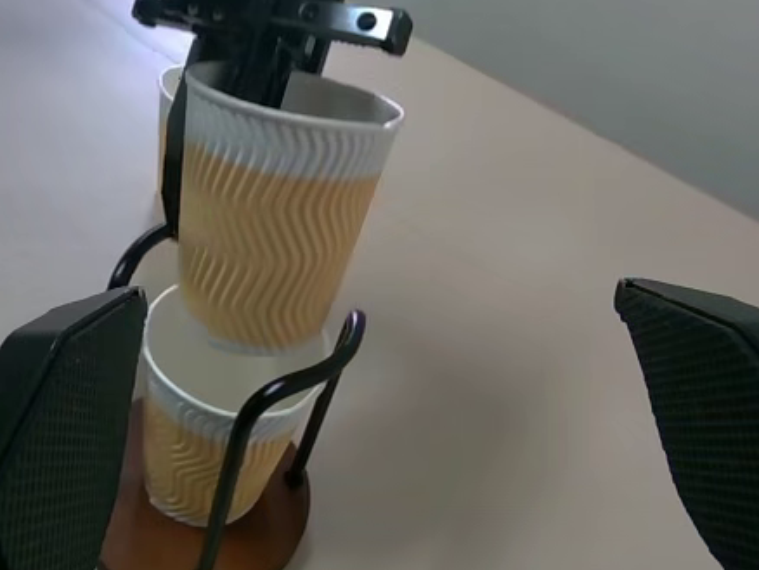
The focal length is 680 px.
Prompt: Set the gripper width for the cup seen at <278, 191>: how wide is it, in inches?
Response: 2.3

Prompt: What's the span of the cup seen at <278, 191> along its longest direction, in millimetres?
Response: 96

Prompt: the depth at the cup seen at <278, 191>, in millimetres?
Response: 200

